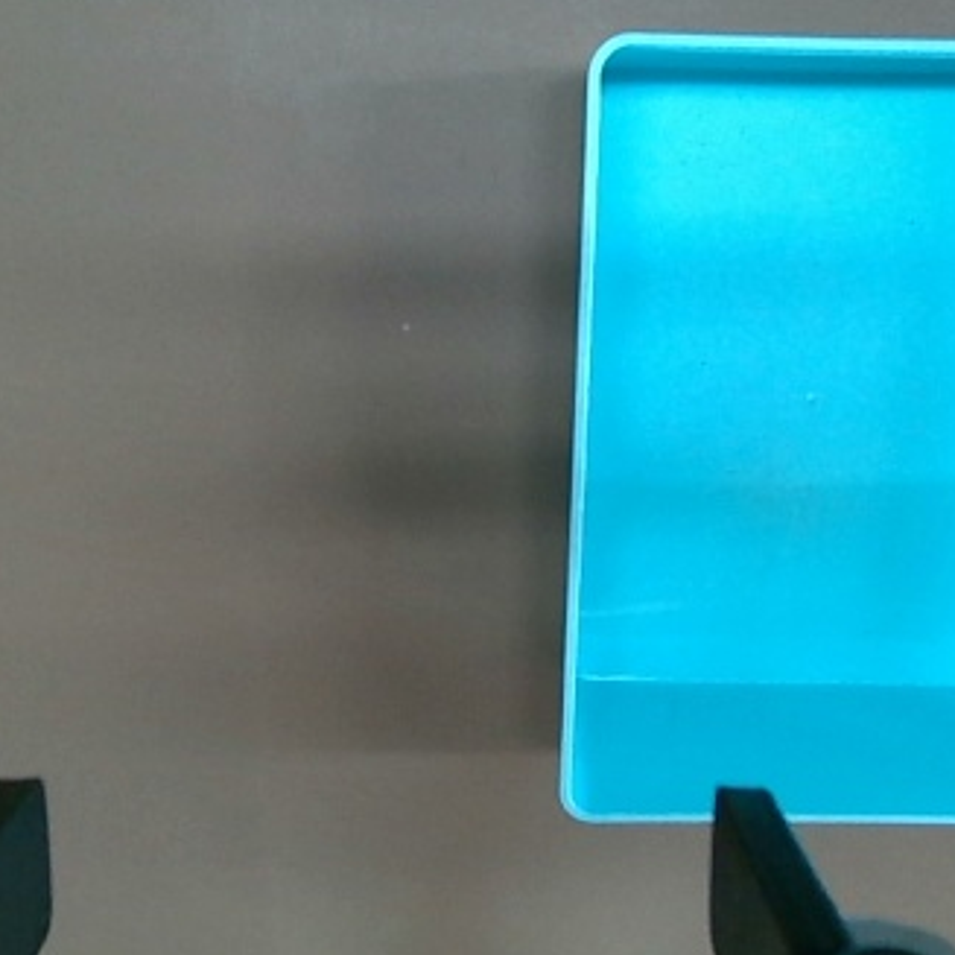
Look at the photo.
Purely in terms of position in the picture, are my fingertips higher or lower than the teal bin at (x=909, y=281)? lower
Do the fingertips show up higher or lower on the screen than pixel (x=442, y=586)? lower
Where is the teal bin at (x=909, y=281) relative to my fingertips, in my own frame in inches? right by 8.6 in, then up by 2.9 in, then forward by 14.2 in
